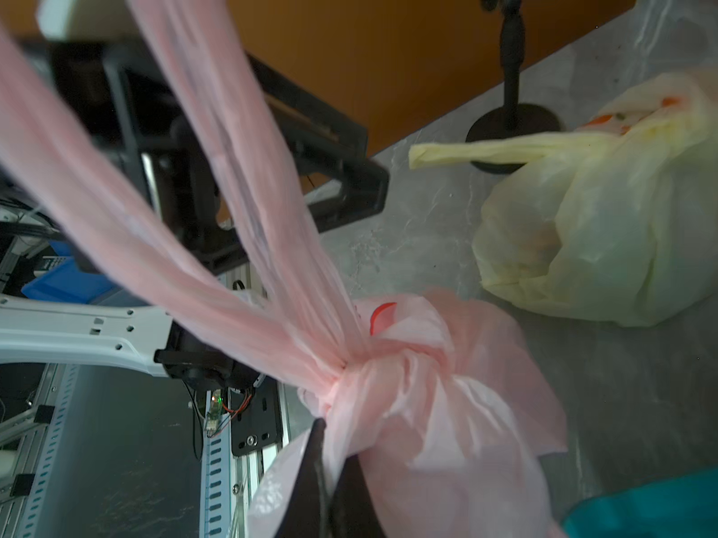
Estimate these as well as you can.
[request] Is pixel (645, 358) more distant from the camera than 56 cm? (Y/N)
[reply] N
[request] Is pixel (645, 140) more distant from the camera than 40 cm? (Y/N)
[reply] N
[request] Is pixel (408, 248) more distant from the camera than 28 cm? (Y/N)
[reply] Y
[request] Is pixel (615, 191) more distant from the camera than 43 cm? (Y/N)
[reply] N
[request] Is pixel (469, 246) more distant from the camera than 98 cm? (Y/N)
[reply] N
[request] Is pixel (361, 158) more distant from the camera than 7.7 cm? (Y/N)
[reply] Y
